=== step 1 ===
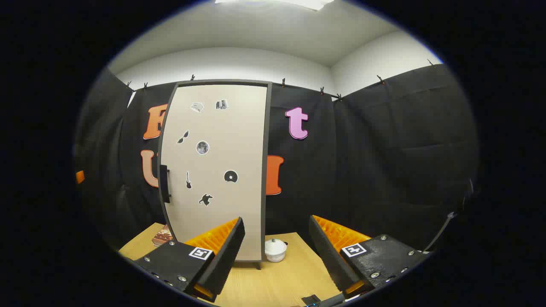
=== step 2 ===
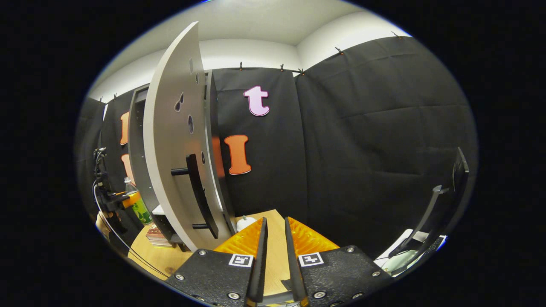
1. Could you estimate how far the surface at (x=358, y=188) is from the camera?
0.257 m
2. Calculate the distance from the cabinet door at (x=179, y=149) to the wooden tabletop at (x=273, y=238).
0.255 m
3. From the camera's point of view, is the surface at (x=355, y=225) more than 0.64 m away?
no
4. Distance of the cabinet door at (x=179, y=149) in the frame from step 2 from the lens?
0.062 m
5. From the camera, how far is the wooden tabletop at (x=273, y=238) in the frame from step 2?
0.225 m
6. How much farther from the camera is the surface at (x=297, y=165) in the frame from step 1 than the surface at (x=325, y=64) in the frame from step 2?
0.723 m
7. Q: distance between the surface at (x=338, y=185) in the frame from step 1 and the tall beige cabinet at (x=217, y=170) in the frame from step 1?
0.977 m
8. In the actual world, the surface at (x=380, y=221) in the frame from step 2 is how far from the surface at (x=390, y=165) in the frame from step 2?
0.145 m
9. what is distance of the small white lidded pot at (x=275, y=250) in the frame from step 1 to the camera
0.553 m
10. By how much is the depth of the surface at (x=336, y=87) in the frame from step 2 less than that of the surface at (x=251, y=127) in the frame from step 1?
0.177 m
